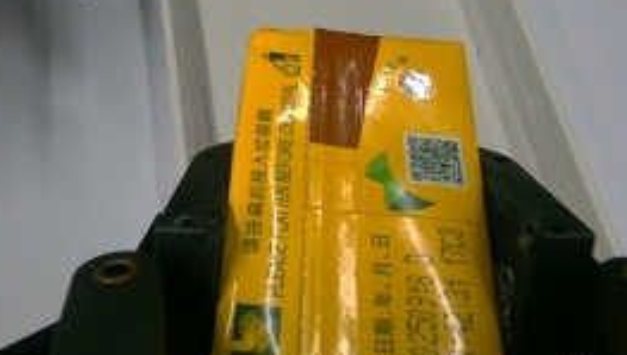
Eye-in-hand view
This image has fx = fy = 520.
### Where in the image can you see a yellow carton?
(356, 215)

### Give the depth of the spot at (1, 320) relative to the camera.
24.9cm

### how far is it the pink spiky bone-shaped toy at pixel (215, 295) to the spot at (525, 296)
not in frame

